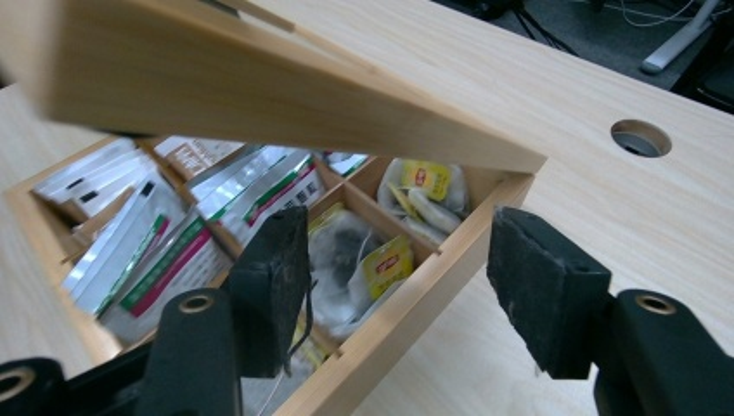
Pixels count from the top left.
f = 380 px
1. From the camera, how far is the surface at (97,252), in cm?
Approx. 18.5 cm
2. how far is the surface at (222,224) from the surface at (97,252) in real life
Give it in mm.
Approx. 60 mm
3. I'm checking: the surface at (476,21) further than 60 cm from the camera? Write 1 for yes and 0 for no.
0
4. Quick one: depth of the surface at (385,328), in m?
Approx. 0.170 m
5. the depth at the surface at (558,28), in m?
Approx. 1.590 m
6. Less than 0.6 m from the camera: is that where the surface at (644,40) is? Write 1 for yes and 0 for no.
0
